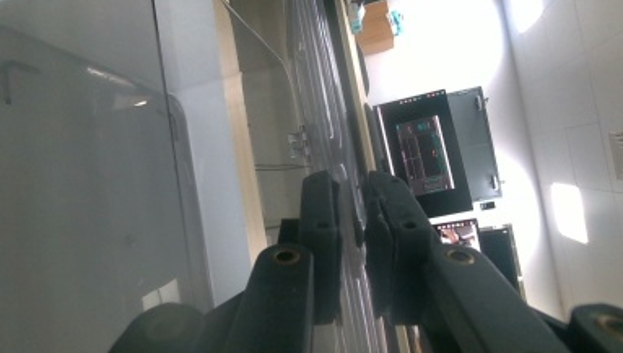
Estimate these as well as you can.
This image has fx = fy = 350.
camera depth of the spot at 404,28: 13.0 ft
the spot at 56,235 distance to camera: 0.6 ft
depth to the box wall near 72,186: 0.6 ft
